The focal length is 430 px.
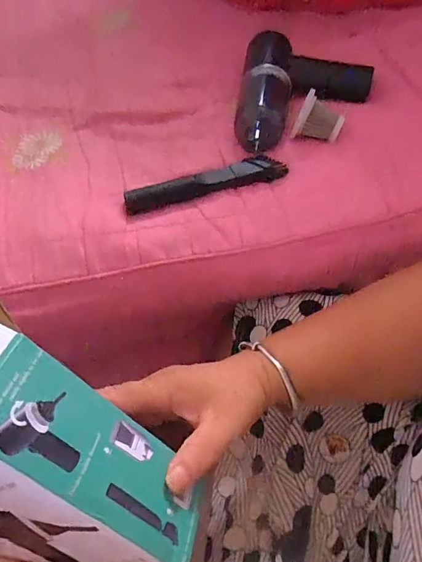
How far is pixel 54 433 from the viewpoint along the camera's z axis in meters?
0.217

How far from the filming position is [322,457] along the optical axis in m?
0.401

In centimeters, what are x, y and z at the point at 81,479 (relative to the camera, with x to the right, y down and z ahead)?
(-6.6, 10.1, 21.8)

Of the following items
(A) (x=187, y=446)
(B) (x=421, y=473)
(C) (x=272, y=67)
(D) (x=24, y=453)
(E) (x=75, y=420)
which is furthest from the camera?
(C) (x=272, y=67)

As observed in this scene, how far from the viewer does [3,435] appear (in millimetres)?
199

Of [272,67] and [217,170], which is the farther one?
[272,67]

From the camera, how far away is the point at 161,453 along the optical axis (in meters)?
0.267

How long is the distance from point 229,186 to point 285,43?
0.697 feet

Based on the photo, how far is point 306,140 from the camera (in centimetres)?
45.0

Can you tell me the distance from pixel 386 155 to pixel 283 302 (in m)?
0.191

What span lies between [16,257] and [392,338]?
0.329 metres

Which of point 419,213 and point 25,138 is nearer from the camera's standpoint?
point 419,213

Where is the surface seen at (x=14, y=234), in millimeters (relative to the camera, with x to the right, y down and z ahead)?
(-176, -42, 383)

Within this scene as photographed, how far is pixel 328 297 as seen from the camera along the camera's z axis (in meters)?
0.438

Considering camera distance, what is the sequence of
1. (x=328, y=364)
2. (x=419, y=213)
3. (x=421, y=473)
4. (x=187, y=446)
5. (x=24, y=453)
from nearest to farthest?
1. (x=24, y=453)
2. (x=187, y=446)
3. (x=421, y=473)
4. (x=328, y=364)
5. (x=419, y=213)

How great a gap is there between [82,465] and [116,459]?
0.023 meters

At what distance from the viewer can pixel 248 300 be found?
440 mm

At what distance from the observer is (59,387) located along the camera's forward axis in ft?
0.755

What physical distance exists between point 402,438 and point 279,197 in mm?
246

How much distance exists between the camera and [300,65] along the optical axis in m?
0.498

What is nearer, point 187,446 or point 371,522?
point 187,446

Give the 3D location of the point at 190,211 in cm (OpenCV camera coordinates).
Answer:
(-2.0, -6.6, 40.4)
